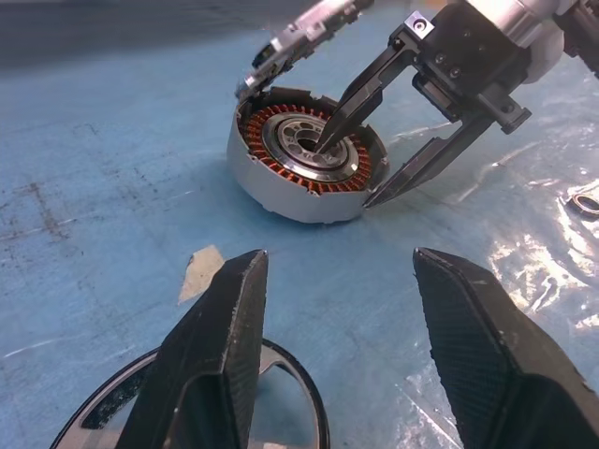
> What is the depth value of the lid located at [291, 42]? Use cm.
19.3
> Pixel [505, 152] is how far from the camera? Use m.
0.285
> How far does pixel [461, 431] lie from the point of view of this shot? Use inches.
3.1
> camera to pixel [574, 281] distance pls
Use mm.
193
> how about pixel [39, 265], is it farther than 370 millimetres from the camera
nope
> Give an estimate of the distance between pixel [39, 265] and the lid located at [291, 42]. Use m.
0.169
